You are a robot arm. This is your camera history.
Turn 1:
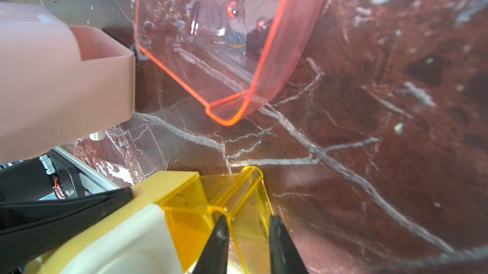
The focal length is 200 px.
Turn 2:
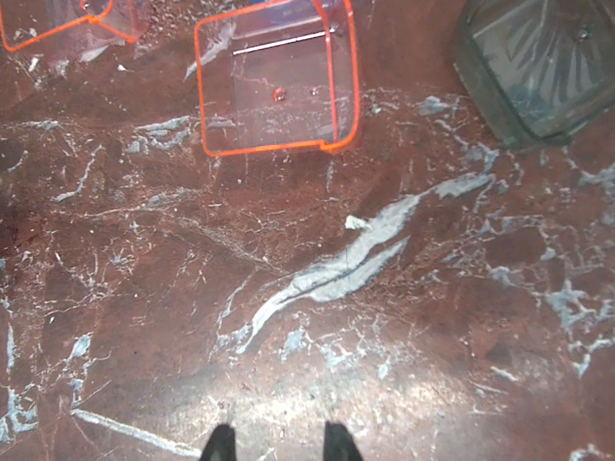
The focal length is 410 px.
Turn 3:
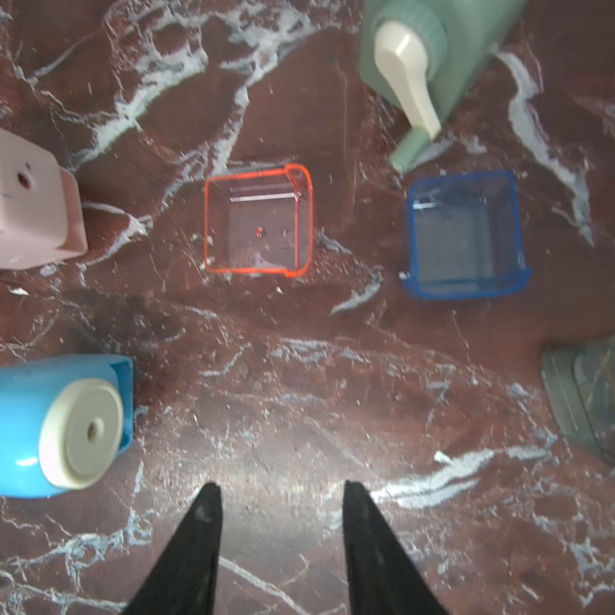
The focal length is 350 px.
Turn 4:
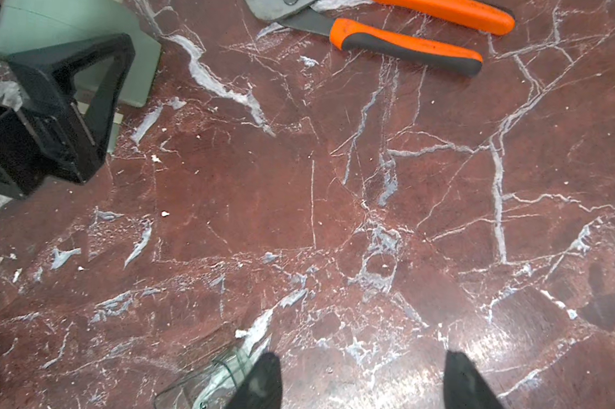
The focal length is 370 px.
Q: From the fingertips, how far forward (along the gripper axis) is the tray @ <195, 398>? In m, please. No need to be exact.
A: 0.11 metres
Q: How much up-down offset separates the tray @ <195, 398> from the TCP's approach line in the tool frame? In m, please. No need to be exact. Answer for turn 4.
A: Down 0.18 metres
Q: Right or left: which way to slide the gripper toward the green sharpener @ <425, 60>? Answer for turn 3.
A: Right
